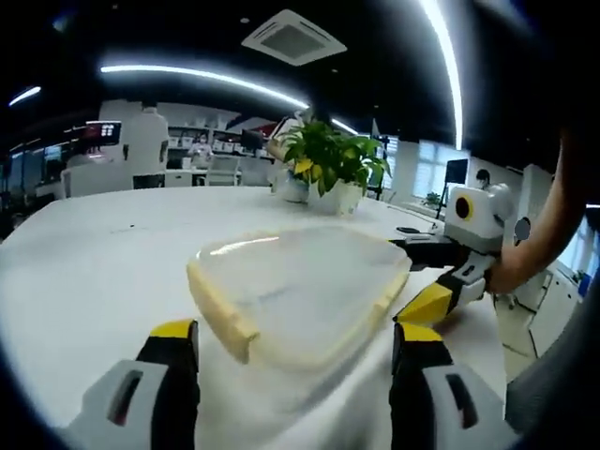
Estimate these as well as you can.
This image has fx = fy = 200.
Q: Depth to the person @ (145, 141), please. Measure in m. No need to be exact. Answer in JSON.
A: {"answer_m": 1.52}
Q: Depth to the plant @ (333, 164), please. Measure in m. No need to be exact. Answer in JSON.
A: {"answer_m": 0.58}
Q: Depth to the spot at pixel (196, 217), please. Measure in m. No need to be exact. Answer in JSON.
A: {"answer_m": 0.42}
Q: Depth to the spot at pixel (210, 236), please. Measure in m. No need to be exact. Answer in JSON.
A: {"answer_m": 0.33}
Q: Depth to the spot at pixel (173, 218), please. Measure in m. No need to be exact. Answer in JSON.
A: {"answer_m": 0.39}
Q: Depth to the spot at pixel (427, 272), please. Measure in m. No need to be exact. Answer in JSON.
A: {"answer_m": 0.31}
